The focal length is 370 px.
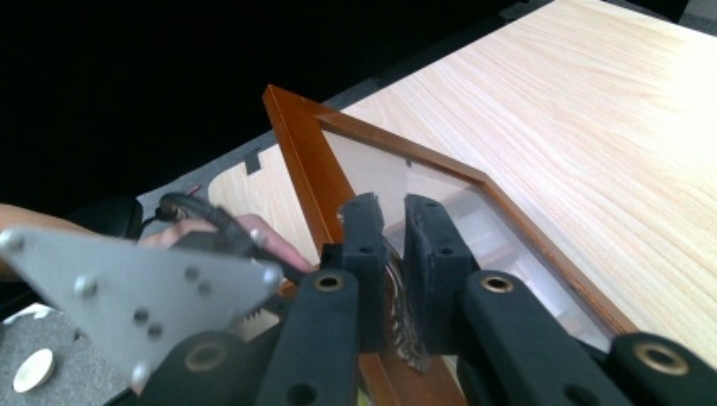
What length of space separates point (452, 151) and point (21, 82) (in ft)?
3.164

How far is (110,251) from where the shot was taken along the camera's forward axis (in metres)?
0.126

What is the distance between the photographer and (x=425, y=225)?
0.292 ft

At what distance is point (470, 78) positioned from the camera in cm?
48.1

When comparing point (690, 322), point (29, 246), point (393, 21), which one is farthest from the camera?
point (393, 21)

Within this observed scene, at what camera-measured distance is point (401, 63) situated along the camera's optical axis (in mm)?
1078

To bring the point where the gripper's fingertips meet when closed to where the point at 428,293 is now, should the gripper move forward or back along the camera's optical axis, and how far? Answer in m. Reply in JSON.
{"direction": "back", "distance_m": 0.033}

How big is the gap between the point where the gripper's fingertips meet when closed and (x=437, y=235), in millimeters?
29

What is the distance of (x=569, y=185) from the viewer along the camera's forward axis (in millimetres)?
338

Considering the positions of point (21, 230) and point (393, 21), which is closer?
point (21, 230)

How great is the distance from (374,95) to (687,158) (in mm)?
353

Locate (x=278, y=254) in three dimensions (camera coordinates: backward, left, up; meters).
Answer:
(-0.196, 0.043, -0.028)

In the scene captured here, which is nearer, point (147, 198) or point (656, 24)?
point (656, 24)

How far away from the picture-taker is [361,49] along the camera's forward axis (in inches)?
39.80

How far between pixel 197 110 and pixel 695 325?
107.4cm

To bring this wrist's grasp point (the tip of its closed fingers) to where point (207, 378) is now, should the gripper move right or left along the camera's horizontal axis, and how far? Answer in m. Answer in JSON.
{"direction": "left", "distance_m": 0.030}

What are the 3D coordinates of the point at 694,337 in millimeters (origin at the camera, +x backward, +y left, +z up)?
(-240, -221, -89)

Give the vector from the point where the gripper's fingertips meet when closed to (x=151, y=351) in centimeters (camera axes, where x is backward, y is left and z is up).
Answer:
(-1.4, 8.0, -4.5)

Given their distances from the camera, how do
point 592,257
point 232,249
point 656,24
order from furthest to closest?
point 656,24 → point 592,257 → point 232,249

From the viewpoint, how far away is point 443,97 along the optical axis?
0.475 m

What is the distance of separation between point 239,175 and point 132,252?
39.8 centimetres

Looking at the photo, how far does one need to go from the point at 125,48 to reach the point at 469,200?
884mm

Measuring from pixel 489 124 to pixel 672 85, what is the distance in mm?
177

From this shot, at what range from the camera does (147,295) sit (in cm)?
12.7

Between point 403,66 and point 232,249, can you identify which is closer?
point 232,249

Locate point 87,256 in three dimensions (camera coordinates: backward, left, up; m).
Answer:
(-0.124, 0.092, -0.018)

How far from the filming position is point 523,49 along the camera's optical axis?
48.3cm
